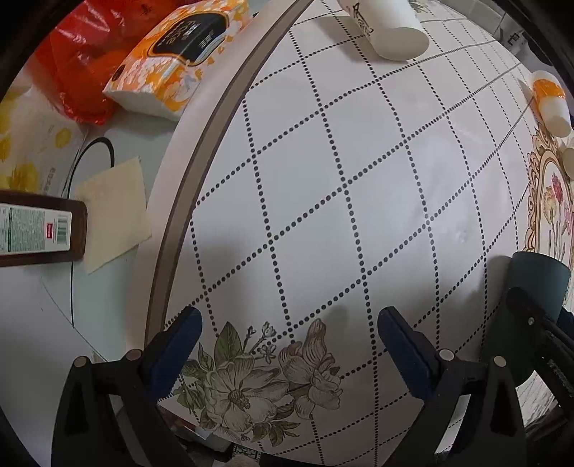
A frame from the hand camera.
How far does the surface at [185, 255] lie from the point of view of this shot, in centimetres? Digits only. 15.4
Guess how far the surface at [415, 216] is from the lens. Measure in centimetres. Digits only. 13.7
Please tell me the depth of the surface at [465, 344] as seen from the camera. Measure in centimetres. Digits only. 13.1
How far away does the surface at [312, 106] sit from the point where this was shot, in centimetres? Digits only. 14.3
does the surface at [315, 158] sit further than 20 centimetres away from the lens No.
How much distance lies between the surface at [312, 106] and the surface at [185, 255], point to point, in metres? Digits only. 0.149
